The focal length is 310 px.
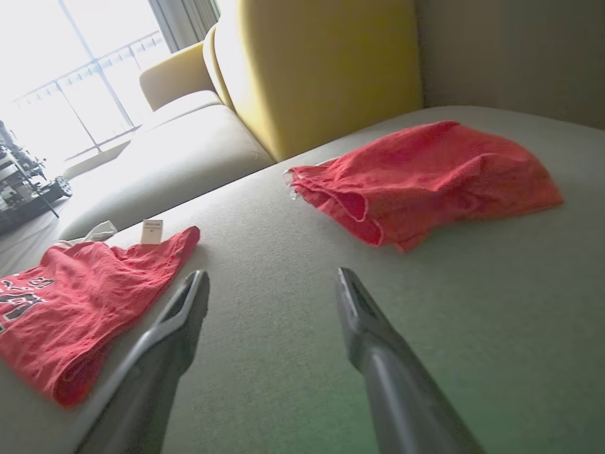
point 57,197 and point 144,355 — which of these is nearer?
point 144,355

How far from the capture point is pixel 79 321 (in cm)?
25.1

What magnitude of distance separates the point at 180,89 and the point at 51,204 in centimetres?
134.7

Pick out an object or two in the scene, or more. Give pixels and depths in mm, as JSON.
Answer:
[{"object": "yellow backrest", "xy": [317, 63], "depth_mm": 544}, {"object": "garment", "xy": [70, 297], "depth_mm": 284}]

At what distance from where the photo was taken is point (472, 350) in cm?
17.8

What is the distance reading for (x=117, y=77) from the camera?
2774mm

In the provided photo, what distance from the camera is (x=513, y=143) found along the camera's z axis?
0.267 metres

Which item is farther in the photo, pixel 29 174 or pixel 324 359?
pixel 29 174

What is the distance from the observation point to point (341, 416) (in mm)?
169

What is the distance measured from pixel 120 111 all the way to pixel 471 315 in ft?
11.557

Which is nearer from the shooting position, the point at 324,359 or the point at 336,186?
the point at 324,359

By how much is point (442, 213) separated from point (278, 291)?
13.6 centimetres

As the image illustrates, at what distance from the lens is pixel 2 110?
2.524 metres

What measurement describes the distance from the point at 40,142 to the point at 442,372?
12.365 feet

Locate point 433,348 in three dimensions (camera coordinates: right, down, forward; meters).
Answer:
(0.073, 0.068, 0.184)

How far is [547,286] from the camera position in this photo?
19.4cm

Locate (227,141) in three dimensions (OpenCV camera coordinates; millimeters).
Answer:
(-189, -216, 778)

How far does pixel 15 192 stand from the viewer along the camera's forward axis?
2146mm
